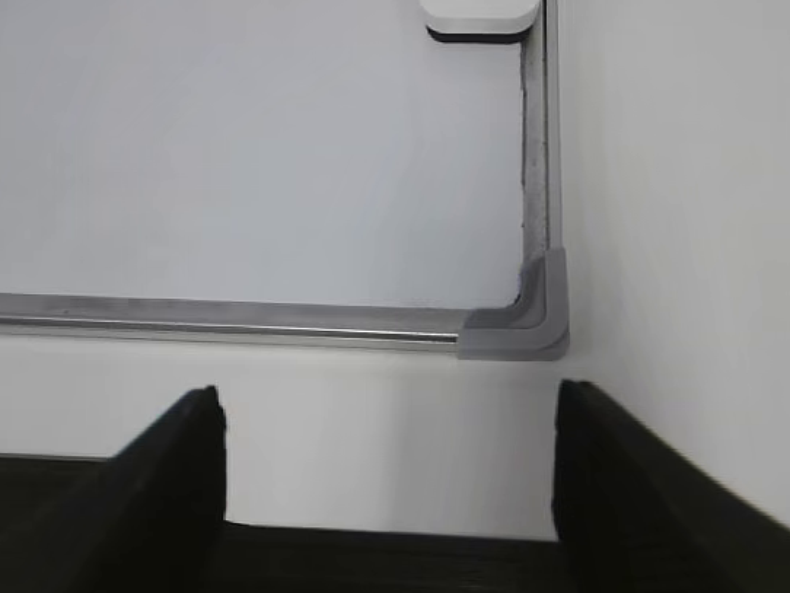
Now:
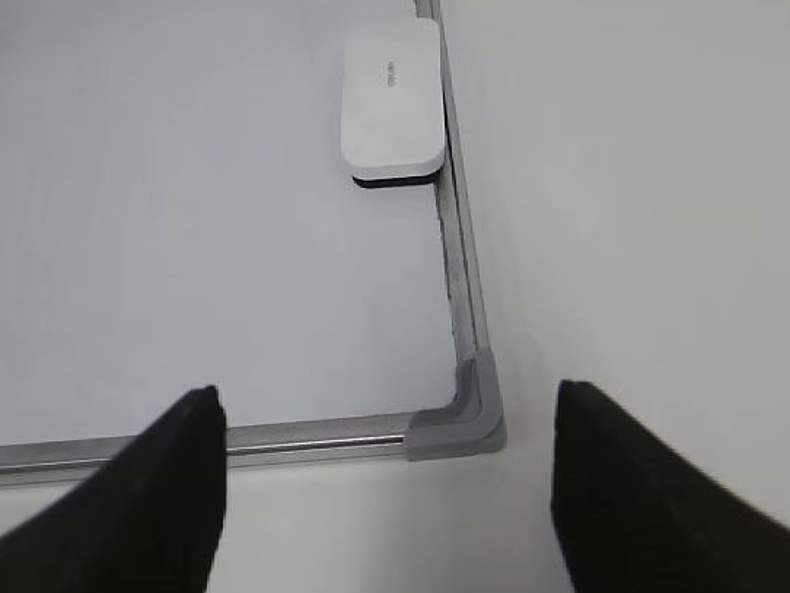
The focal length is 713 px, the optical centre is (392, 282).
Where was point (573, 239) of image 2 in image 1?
[675, 128]
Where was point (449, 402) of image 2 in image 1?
[510, 303]
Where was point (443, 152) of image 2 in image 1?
[537, 7]
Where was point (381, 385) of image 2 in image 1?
[437, 275]
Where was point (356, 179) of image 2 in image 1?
[430, 31]
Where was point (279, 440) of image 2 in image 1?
[322, 323]
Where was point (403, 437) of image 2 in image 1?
[456, 337]
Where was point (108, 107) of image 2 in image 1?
out of view
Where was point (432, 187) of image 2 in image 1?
[518, 47]
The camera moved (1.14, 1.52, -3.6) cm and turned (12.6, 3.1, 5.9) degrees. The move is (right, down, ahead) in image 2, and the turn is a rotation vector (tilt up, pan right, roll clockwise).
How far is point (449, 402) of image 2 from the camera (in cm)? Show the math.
Same point in image 1: (510, 303)
Lens distortion: small
Corrected for the turn = (510, 303) rotated by (-12.6, -3.1, -5.9) degrees = (483, 452)
Parallax in y = 452 − 402 = 50 px
Pixels from centre = 452 − 282 = 170 px
Depth = (focal length × move down − pixels from centre × move ahead) / parallax = (713 × 1.52 − 170 × (-3.6)) / 50 = (1083.76 − (-612)) / 50 = 1695.76 / 50 = 33.9 cm
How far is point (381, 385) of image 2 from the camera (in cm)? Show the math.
Same point in image 1: (437, 275)
Lens distortion: small
Corrected for the turn = (437, 275) rotated by (-12.6, -3.1, -5.9) degrees = (406, 431)
Parallax in y = 431 − 385 = 46 px
Pixels from centre = 431 − 282 = 149 px
Depth = (focal length × move down − pixels from centre × move ahead) / parallax = (713 × 1.52 − 149 × (-3.6)) / 46 = (1083.76 − (-536.4)) / 46 = 1620.16 / 46 = 35.2 cm
